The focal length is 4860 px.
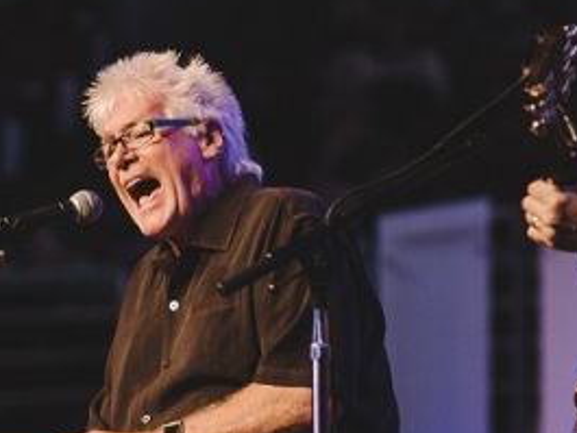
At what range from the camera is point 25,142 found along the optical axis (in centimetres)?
2648

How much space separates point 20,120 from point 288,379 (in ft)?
57.0

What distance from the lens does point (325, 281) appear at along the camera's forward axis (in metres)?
8.42

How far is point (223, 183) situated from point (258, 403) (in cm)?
102

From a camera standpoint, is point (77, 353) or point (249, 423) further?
point (77, 353)

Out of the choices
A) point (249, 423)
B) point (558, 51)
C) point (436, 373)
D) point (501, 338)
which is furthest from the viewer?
point (501, 338)

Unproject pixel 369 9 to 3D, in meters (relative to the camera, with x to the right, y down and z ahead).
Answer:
(0.45, -1.16, 27.29)

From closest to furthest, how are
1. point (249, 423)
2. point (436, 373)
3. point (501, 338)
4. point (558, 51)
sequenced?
1. point (558, 51)
2. point (249, 423)
3. point (436, 373)
4. point (501, 338)

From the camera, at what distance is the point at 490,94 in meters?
24.3

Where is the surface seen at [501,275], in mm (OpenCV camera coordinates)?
(927, 255, 21114)

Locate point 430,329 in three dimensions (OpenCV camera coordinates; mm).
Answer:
(462, 369, 15855)

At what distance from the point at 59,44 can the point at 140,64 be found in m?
17.5

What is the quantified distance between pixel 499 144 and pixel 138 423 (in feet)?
6.85

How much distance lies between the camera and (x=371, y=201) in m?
8.06

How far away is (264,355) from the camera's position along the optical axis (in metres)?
9.20

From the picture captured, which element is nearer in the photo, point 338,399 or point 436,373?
point 338,399

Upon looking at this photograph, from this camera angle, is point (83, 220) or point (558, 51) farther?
point (83, 220)

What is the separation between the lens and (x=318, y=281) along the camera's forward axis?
842cm

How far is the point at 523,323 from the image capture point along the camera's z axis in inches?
759

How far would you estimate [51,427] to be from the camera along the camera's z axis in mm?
21281

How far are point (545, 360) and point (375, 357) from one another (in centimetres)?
512

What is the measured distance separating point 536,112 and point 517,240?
1159cm

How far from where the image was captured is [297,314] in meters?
9.20
